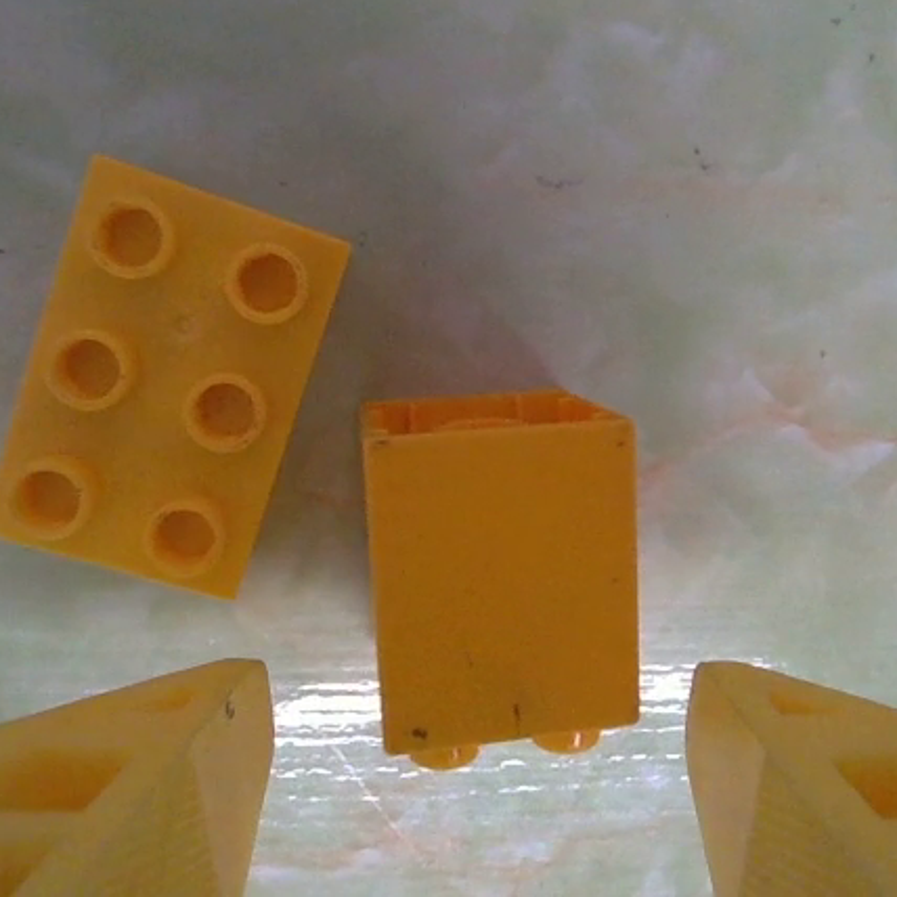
what in-plane offset gets the end effector aligned with the six-stud yellow-orange brick at (166, 405) in the wrist cam view
Answer:
Jog 3.8 centimetres to the left and 2.3 centimetres up.
How far away along the pointing direction is the six-stud yellow-orange brick at (166, 405) from the gripper fingertips?
Answer:
The six-stud yellow-orange brick at (166, 405) is 1.6 centimetres ahead.
